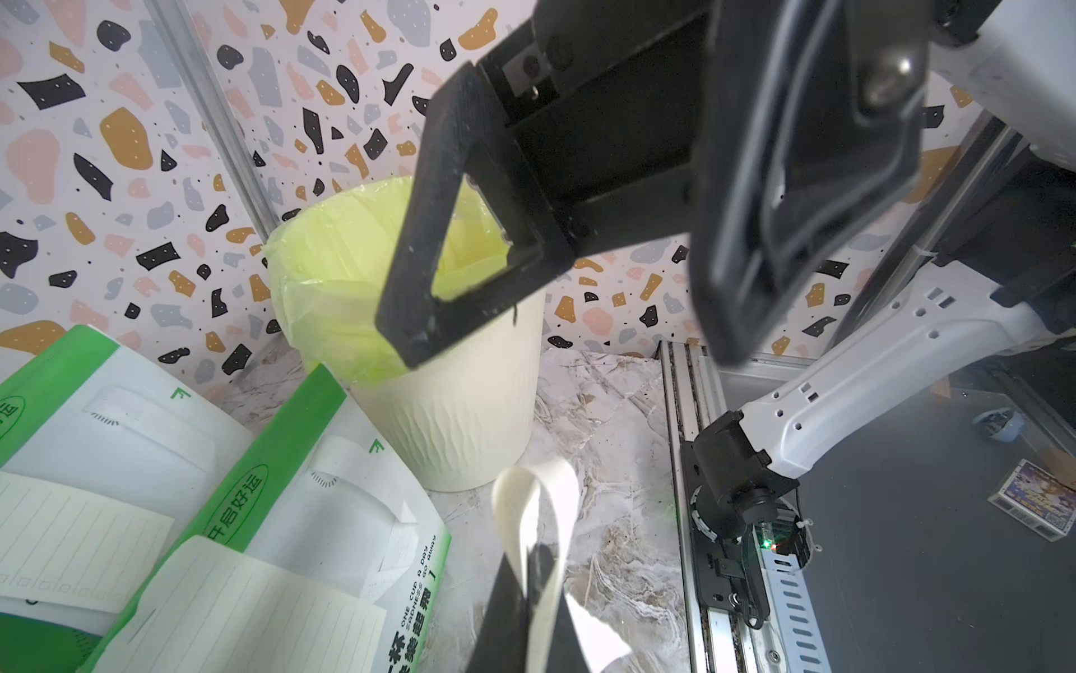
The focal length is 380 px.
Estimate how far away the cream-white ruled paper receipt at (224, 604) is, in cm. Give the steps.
Actual span ≈ 12.4 cm
Edges: (138, 604), (374, 604)
Apparent span = 374 − 138 = 236 px
Depth = focal length × actual span ÷ apparent span = 380 × 12.4 ÷ 236 = 20.0 cm
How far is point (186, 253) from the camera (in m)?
0.569
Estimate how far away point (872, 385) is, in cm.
29.9
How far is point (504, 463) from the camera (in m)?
0.493
